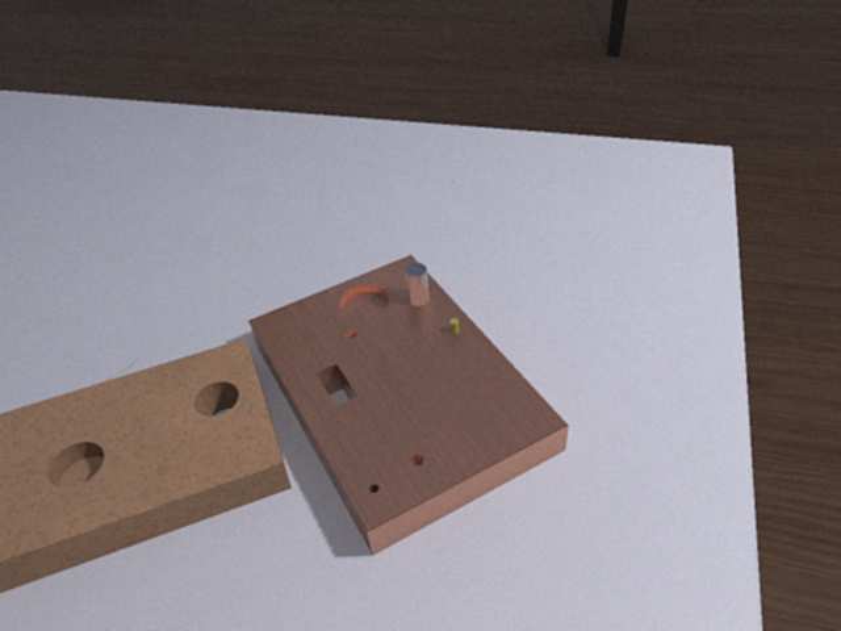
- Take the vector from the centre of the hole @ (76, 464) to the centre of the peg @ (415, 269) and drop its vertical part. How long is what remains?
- 17 cm
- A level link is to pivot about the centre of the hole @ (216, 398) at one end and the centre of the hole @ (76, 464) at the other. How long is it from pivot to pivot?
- 6 cm
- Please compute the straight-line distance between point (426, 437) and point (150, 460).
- 12 cm
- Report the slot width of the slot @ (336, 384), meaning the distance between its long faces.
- 1 cm
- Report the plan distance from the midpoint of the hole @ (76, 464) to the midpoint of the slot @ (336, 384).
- 11 cm
